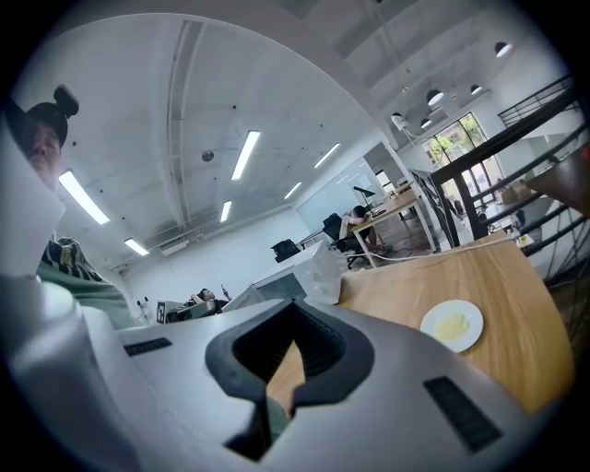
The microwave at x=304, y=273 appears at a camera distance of 61 centimetres.
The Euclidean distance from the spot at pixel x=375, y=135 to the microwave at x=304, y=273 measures 560 centimetres.
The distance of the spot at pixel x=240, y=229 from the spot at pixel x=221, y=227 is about 78 centimetres.
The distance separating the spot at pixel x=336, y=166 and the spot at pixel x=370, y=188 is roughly 166 centimetres.
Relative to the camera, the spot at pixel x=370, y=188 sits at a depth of 476 centimetres.
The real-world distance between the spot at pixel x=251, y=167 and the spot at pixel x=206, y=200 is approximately 183 centimetres.
